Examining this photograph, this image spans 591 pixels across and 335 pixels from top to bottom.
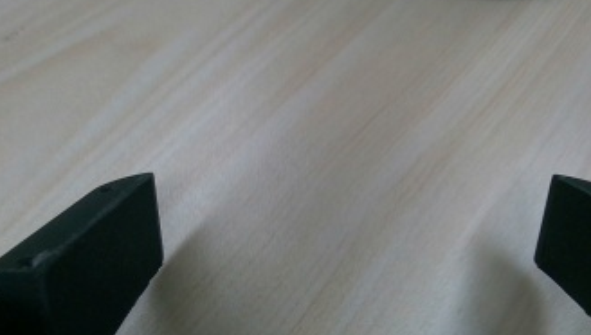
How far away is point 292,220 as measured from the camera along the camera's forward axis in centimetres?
10.8

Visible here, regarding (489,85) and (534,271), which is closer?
(534,271)

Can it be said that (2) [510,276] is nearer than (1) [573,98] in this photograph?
Yes

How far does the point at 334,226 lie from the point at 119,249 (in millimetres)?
55

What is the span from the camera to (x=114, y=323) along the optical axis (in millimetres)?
70

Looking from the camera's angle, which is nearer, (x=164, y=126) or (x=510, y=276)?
(x=510, y=276)

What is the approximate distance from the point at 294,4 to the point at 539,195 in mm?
105

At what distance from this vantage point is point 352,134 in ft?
0.392

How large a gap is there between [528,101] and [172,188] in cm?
11.5

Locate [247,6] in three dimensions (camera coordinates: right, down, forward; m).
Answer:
(-0.018, -0.060, 0.144)

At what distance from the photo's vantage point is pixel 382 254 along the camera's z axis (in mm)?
103

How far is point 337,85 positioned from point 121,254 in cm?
8.3

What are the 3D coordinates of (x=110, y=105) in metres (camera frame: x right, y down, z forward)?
(-0.058, -0.020, 0.126)

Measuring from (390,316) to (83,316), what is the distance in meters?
0.067

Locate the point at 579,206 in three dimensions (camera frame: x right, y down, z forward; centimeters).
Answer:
(5.6, 0.8, 7.4)

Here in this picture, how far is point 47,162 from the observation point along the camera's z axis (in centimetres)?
11.7

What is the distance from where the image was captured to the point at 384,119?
0.121 metres

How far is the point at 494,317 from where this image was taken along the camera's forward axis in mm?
95

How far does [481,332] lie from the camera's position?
0.094 m

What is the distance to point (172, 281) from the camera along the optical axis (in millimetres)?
101

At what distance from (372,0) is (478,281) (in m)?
0.105
